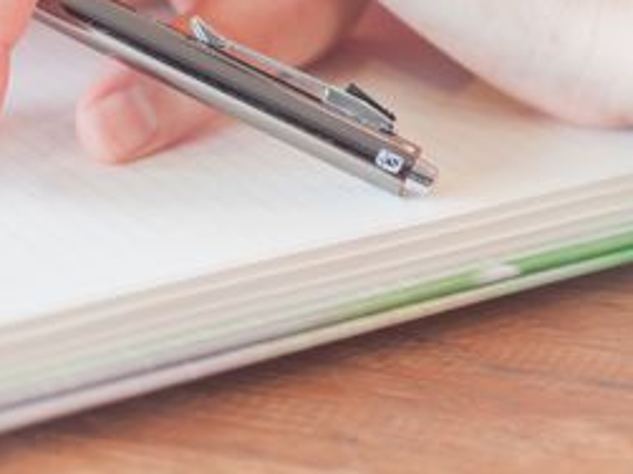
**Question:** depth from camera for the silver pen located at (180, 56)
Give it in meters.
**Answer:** Looks like 0.616m.

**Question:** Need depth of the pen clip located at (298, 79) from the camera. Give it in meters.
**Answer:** Close to 0.618m.

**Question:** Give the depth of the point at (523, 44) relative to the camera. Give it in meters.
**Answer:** Depth: 0.652m.

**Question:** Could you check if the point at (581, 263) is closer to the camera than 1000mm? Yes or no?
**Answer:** Yes.

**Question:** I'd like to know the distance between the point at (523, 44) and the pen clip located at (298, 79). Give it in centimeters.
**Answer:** Best guess: 5.9cm.

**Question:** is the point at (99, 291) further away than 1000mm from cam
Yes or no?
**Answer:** No.

